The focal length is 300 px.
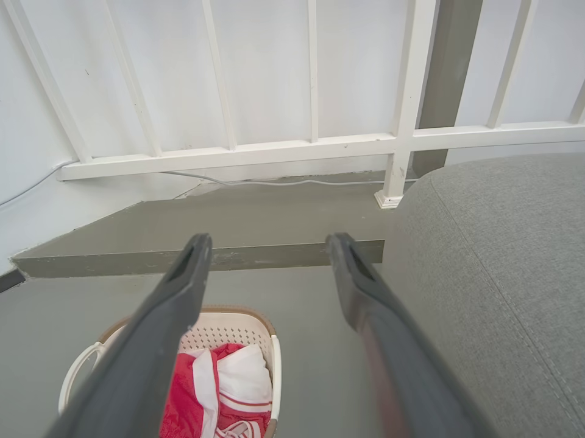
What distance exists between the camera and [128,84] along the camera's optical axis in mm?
607

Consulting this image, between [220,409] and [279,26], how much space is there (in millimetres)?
820

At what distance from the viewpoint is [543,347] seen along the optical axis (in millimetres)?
228

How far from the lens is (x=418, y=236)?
1.305 ft

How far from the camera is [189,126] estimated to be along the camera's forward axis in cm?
88.6

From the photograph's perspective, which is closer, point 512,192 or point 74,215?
point 512,192

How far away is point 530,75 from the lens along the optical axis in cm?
74.3

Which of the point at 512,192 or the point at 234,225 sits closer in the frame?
the point at 512,192

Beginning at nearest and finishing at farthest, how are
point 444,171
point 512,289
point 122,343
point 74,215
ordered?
point 122,343 < point 512,289 < point 444,171 < point 74,215

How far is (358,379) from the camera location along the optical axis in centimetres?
51.2

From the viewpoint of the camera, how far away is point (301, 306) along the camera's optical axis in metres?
0.642

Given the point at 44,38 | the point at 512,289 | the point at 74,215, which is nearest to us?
the point at 512,289

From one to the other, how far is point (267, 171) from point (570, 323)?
0.828 m

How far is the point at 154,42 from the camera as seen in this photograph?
0.742m

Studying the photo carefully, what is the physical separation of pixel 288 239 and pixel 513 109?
0.649 meters

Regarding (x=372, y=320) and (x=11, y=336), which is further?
(x=11, y=336)

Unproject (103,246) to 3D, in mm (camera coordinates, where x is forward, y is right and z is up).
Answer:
(733, -494, -72)

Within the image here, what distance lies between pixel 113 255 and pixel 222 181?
0.405 m

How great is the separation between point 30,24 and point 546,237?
0.915m

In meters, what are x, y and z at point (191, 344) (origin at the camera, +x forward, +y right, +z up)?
(0.522, -0.181, -0.227)

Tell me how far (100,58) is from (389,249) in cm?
79.9

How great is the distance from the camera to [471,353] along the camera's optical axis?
0.271 metres

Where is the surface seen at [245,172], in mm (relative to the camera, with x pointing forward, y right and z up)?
(970, -154, 153)
